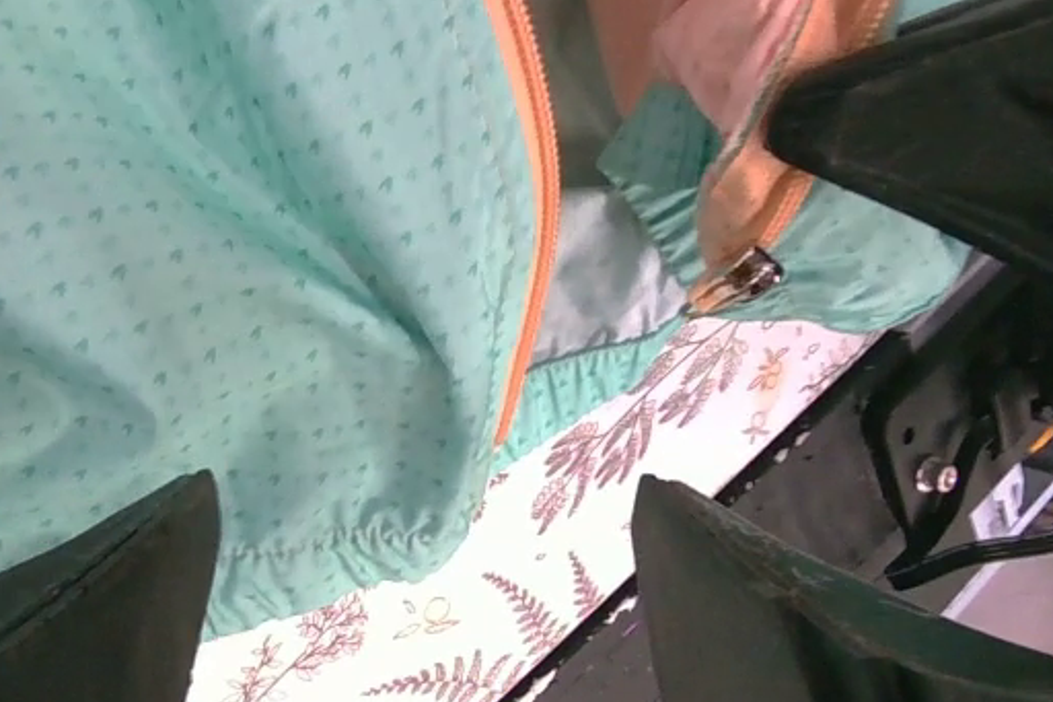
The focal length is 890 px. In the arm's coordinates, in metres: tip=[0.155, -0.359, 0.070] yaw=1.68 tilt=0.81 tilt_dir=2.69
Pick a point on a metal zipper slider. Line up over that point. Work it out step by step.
Metal zipper slider: at (743, 278)
Spot straight below the gripper: (343, 449)
Error right in the image ≈ 0.072 m
Error up in the image ≈ 0.033 m
Image right, in the arm's axes = (cos(yaw), sin(yaw)) = (cos(1.68), sin(1.68)) = (-0.109, 0.994)
Image up, in the arm's axes = (-sin(yaw), cos(yaw)) = (-0.994, -0.109)
Move = error right × image right + error up × image up = 0.072 × (-0.109, 0.994) + 0.033 × (-0.994, -0.109) = (-0.041, 0.068) m
Goal = tip + move = (0.155, -0.359) + (-0.041, 0.068) = (0.114, -0.291) m
Distance to move = √((-0.041)² + 0.068²) = 0.079 m
Lined up before the move (within 0.02 m)? 0.079 ≥ 0.02, so no
